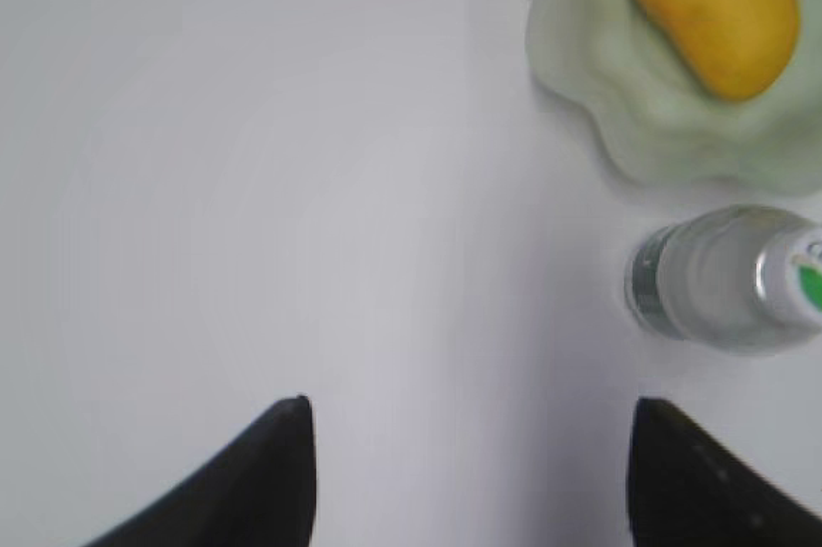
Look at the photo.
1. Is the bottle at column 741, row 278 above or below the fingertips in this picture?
In the picture, the bottle at column 741, row 278 is above the fingertips.
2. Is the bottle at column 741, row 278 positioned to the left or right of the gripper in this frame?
Right, no doubt.
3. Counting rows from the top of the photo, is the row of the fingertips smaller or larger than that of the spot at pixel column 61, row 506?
The row number is smaller for the fingertips.
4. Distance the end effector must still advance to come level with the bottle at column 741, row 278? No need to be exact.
Approx. 11 cm.
